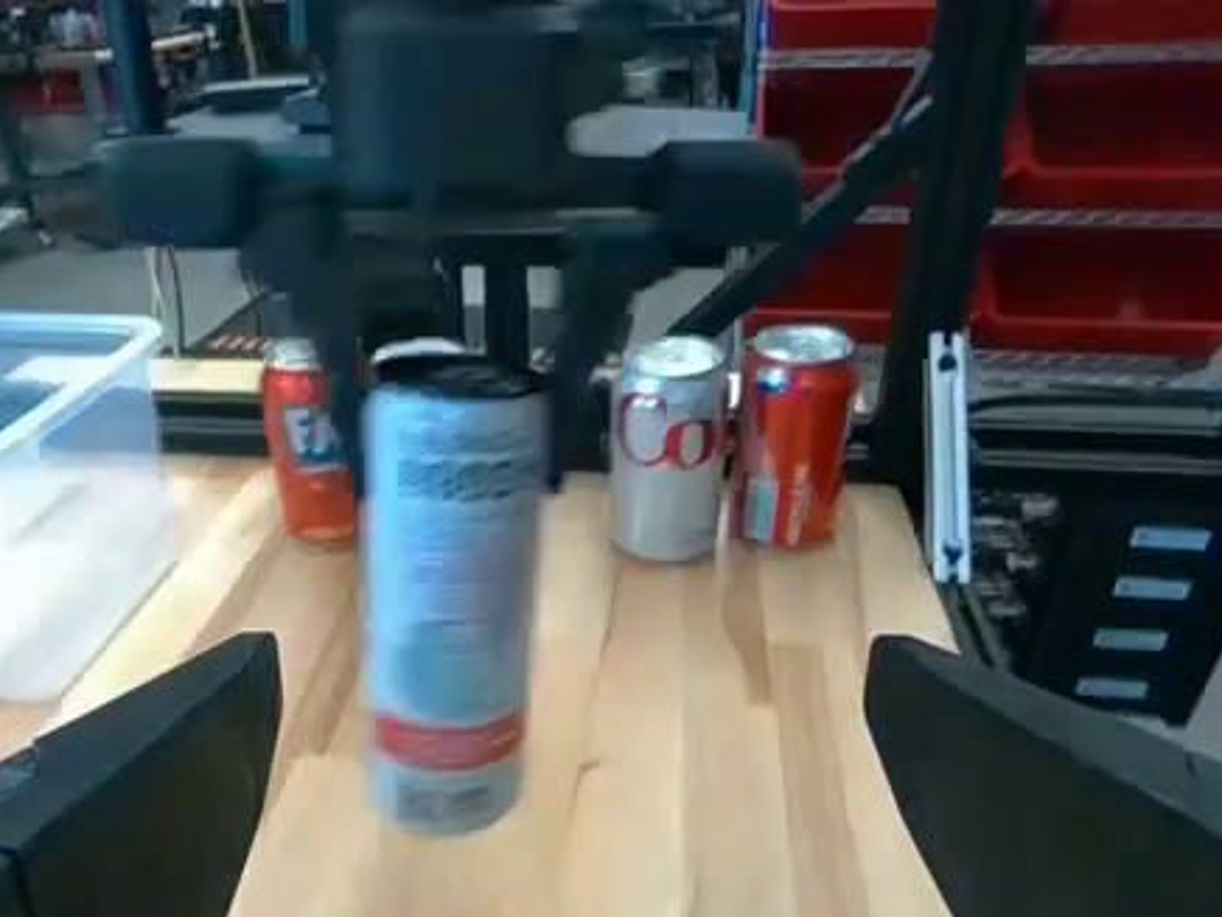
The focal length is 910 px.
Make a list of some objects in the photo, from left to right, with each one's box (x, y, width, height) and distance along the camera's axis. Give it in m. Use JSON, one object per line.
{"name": "red plastic bin", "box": [6, 70, 109, 45], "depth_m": 4.582}
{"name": "silver soda can", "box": [362, 353, 185, 480], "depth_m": 0.259}
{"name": "silver soda can", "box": [608, 337, 121, 224], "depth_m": 0.492}
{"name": "red soda can", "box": [732, 325, 126, 222], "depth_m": 0.491}
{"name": "red plastic bin", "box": [757, 70, 272, 135], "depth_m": 2.209}

